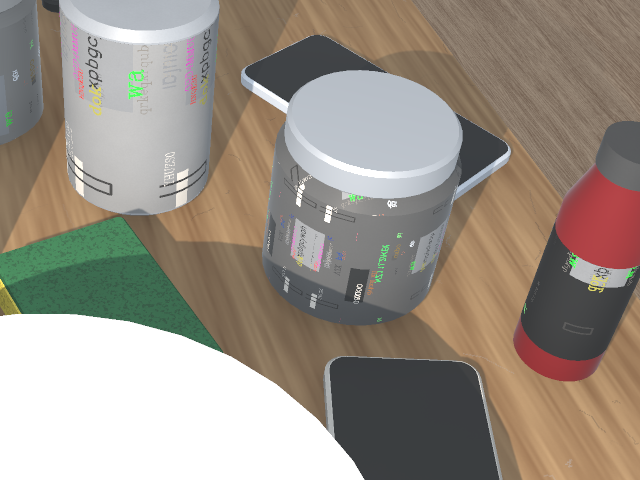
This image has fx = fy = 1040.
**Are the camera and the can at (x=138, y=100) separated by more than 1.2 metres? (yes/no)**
no

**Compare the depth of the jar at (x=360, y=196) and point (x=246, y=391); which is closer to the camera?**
point (x=246, y=391)

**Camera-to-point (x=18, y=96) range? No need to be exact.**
0.55 metres

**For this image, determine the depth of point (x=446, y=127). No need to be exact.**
0.46 metres

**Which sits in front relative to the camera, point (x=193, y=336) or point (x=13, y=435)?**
point (x=13, y=435)

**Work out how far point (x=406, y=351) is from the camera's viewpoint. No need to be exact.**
0.49 metres

